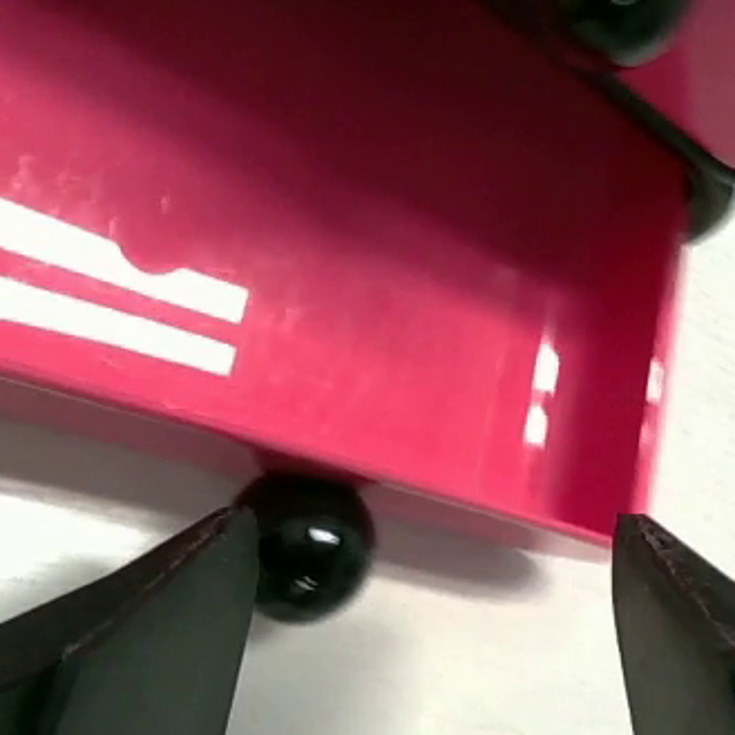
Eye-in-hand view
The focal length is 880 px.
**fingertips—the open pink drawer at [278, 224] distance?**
about 0.090 m

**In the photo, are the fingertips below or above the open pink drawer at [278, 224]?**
below

